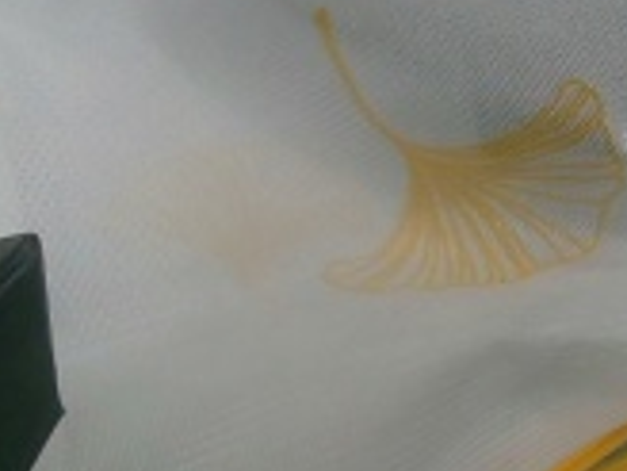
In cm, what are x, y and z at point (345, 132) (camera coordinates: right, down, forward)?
(0.7, -2.3, 18.2)

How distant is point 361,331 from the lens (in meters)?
0.16

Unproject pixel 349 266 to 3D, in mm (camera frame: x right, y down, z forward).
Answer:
(7, 6, 170)

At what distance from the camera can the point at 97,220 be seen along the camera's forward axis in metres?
0.16

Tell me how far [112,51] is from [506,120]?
0.286ft

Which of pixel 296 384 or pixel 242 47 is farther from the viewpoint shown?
pixel 242 47

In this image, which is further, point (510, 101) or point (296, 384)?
point (510, 101)

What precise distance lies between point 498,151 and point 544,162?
1.0cm

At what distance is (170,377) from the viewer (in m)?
0.15

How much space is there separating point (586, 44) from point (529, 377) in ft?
0.24

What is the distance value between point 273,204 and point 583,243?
6.7 centimetres

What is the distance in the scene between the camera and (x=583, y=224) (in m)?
0.18

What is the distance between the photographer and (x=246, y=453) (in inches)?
5.67

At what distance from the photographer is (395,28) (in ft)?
0.61

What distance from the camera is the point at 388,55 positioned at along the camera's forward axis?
185 mm

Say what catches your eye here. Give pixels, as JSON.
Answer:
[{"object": "mesh", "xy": [418, 109]}]

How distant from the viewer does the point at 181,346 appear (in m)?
0.15
